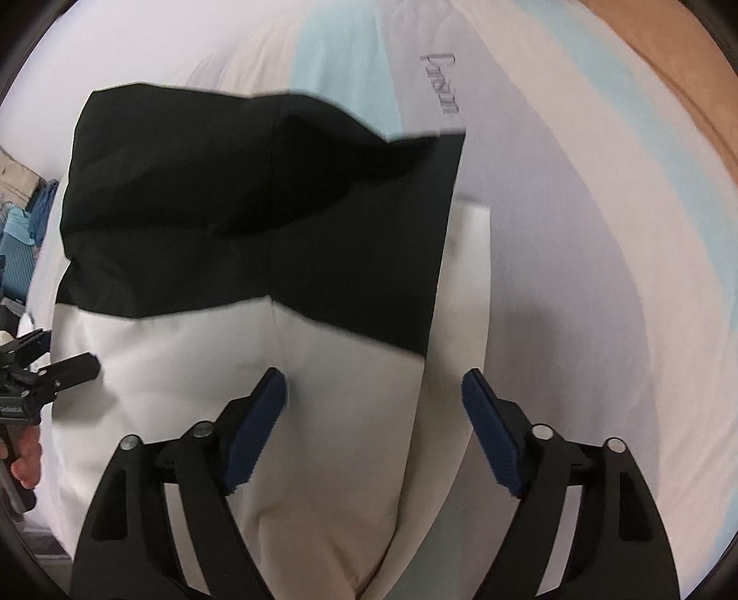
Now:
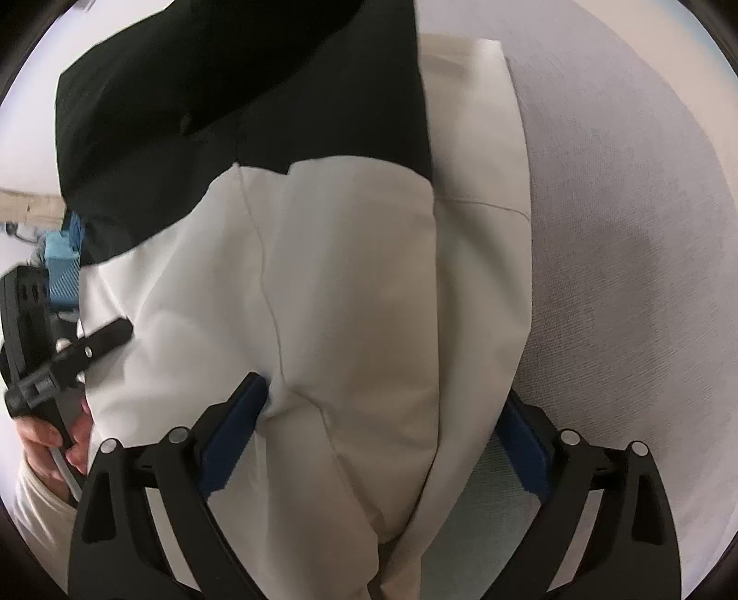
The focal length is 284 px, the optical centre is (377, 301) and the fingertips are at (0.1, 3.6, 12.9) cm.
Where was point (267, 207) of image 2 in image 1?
[295, 348]
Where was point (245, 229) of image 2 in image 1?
[272, 359]
